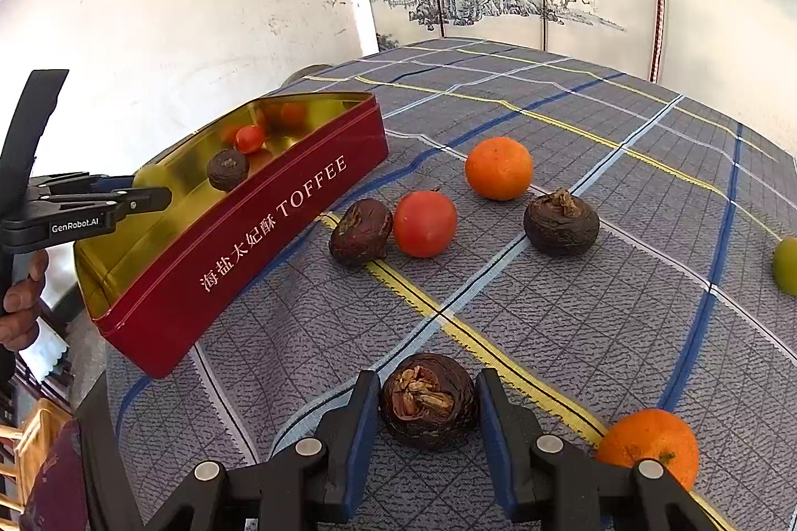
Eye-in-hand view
Input: In this gripper camera view, is the red fruit at <424, 225> too wide to fit between fingers that open to 10 mm? Write 1 for yes and 0 for no.
Output: 1
Input: When the orange fruit at <499, 165> is the comparison point, does the dark brown round fruit at <427, 403> sit farther from the camera or closer to it?
Output: closer
Input: If the robot picked up the red fruit at <424, 225>, which way would it have to carry it in the image to reach the dark brown round fruit at <427, 403>, down or up?
Output: down
Input: Which way does the dark brown round fruit at <427, 403> have to go in the picture to reach the orange fruit at <499, 165>? Up or down?
Output: up
Input: Does the red fruit at <424, 225> lie closer to the camera than the dark brown round fruit at <427, 403>, or farther from it?
Output: farther
